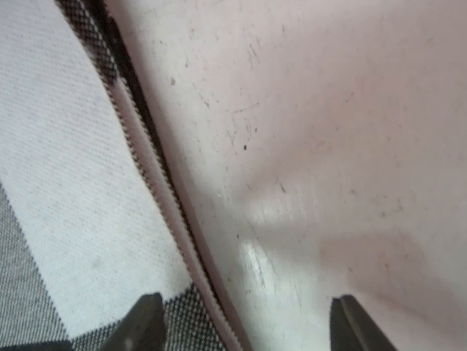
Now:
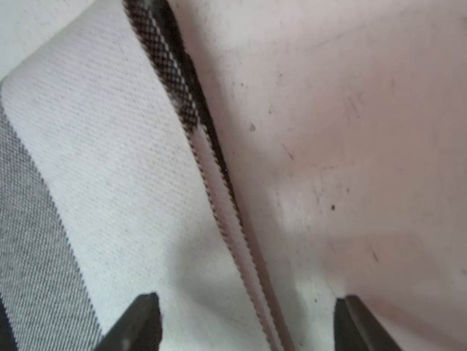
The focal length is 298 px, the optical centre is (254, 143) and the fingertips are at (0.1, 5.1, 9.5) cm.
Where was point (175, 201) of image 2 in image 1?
[99, 150]
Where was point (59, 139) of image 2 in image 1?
out of view
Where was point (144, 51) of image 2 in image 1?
[58, 8]
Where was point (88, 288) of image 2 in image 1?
[31, 246]
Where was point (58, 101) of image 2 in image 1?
out of view
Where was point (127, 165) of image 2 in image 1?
[55, 120]
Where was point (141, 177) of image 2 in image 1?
[68, 130]
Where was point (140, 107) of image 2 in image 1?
[60, 62]
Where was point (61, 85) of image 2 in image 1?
out of view
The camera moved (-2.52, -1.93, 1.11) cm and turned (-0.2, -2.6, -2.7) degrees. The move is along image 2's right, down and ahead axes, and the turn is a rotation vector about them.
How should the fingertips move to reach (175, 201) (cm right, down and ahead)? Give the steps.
In image 1: (99, 150)
Lens distortion: small
With the camera's turn undone = (99, 150) rotated by (0.2, 2.6, 2.7) degrees = (116, 142)
Parallax in x = 116 - 175 = -59 px
Pixels from centre = 116 - 254 = -138 px
Depth = (focal length * move right - pixels from centre * move ahead) / parallax = (298 * (-2.52) - (-138) * 1.11) / (-59) = (-750.96 - (-153.18)) / (-59) = -597.78 / (-59) = 10.1 cm
Right of the camera ~ -2.7 cm
Down from the camera ~ 1.8 cm
From the fingertips = (right, down, depth) - fingertips = (-2.7, 1.8, 10.1) - (0.1, 5.1, 9.5) = (-2.8, -3.3, 0.6) cm
Between the fingers? no
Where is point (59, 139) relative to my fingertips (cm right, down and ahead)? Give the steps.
In image 1: out of view, so can't triangulate
Estimated depth ~ 11.2 cm
Right of the camera = (x - centre x) * depth / focal length = (59 - 254) * 11.2 / 298 = -7.3 cm
Down from the camera = (y - centre y) * depth / focal length = (139 - 143) * 11.2 / 298 = -0.2 cm
From the fingertips = (right, down, depth) - fingertips = (-7.3, -0.2, 11.2) - (0.1, 5.1, 9.5) = (-7.4, -5.3, 1.7) cm
Between the fingers? no
